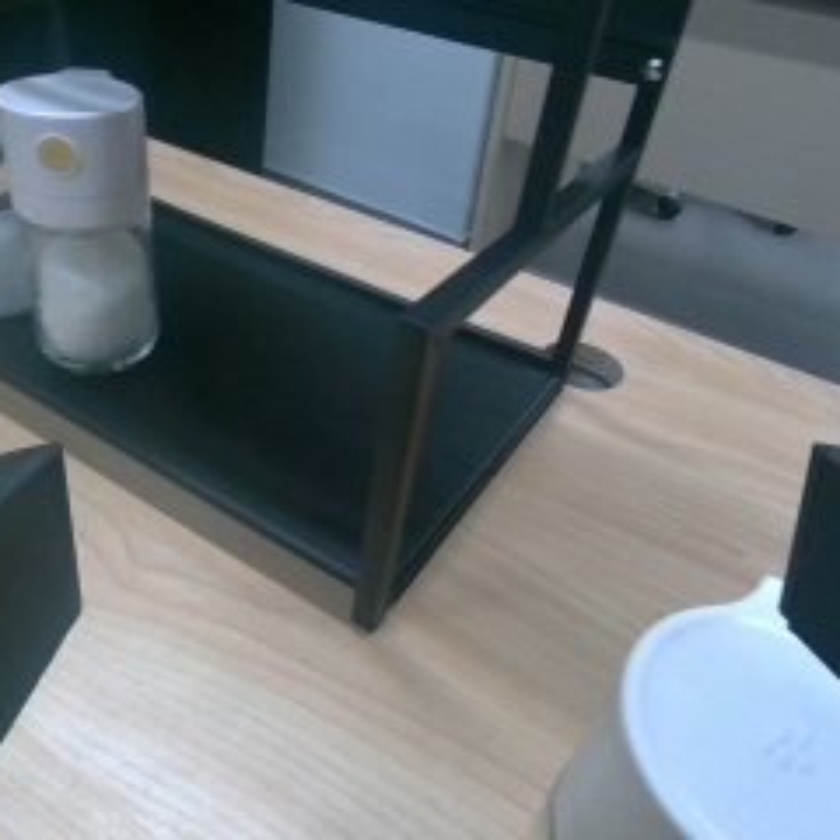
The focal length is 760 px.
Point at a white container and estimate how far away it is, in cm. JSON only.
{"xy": [71, 124], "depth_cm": 23.5}
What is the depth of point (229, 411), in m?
0.30
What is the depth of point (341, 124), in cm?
171.7
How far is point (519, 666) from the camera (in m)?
0.23
